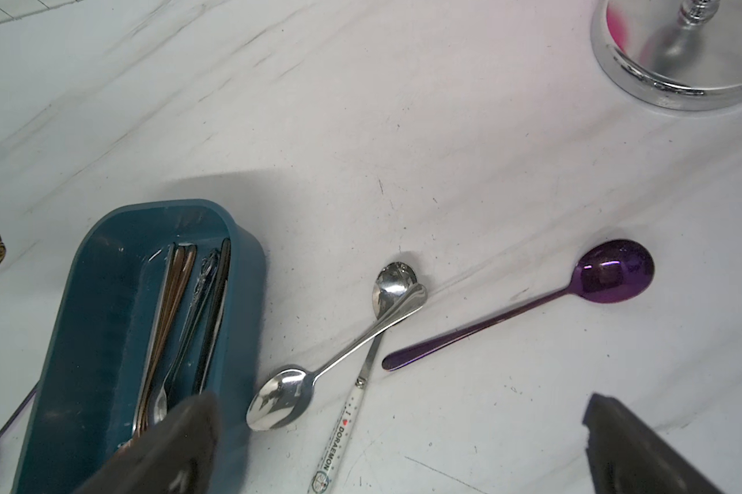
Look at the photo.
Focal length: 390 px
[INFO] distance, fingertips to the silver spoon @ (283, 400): 242 millimetres
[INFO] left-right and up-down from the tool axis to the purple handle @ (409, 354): 6 millimetres to the right, 150 millimetres down
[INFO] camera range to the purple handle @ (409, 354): 304 millimetres
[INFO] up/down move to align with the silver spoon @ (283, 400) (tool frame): 176 millimetres down
